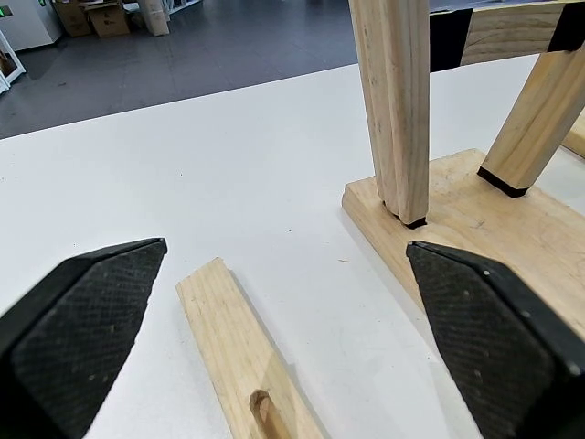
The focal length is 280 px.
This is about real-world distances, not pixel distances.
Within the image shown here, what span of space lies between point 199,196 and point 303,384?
200 mm

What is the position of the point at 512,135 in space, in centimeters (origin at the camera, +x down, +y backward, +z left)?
(-7.2, -20.2, -16.1)

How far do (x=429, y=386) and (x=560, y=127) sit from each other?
7.35 inches

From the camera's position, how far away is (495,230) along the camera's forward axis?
0.633ft

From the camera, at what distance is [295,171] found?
11.74 inches

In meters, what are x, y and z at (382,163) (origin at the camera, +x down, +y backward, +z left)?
(-0.046, -0.179, -0.058)

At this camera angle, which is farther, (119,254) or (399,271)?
(399,271)

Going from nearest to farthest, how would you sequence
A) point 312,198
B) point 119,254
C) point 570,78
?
1. point 119,254
2. point 570,78
3. point 312,198

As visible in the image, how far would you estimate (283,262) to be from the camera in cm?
21.7

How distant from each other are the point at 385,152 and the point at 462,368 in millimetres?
130

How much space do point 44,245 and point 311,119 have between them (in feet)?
1.057

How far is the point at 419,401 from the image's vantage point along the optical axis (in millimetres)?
149

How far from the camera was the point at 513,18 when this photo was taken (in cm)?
13.7

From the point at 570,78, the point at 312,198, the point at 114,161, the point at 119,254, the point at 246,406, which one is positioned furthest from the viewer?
the point at 114,161

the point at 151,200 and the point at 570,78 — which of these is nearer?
the point at 570,78

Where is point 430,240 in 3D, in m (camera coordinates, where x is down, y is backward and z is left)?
(0.005, -0.190, -0.095)

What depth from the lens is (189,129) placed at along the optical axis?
37.3 cm

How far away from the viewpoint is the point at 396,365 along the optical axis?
161mm

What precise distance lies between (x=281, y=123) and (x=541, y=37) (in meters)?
0.273

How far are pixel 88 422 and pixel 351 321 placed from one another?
14.7 cm

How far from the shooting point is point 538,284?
6.39 inches

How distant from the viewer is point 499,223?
0.645ft

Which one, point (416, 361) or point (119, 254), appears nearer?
point (119, 254)
